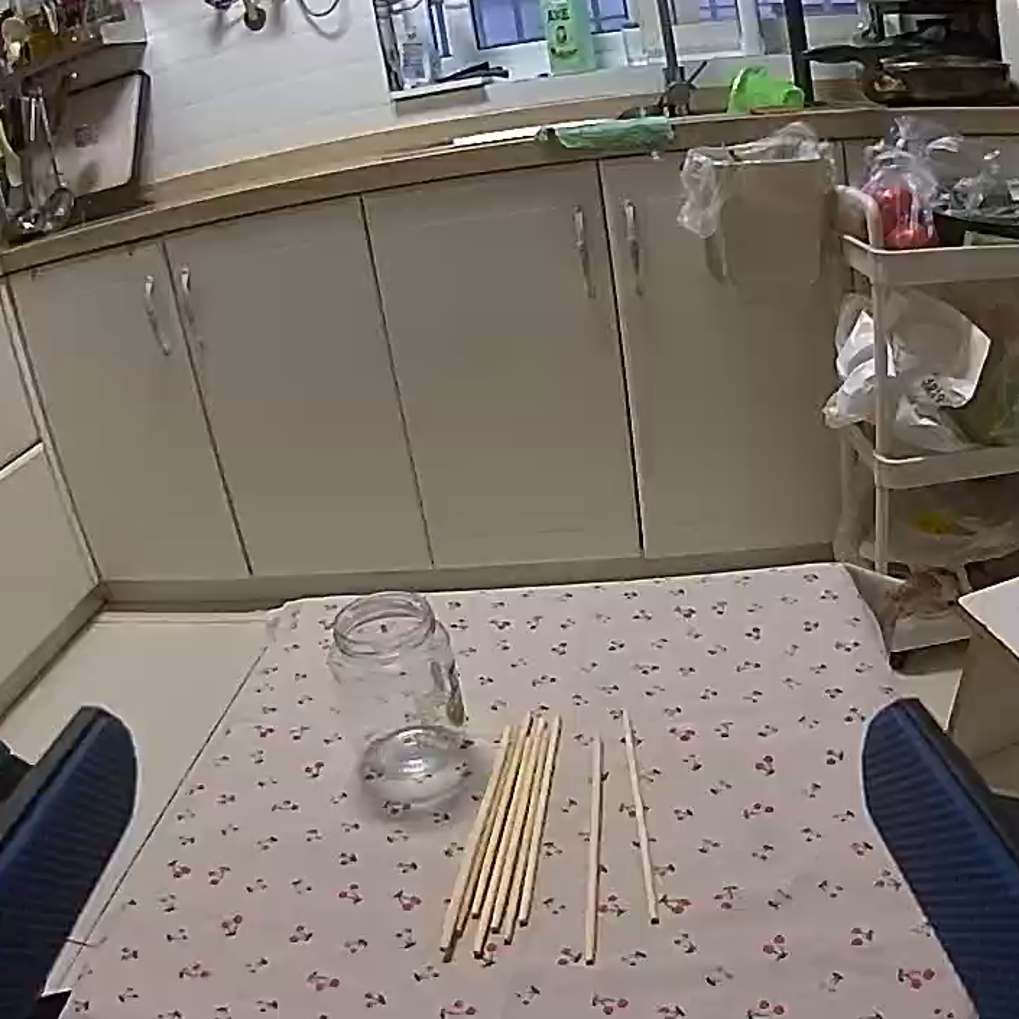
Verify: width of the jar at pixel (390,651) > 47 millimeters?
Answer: yep
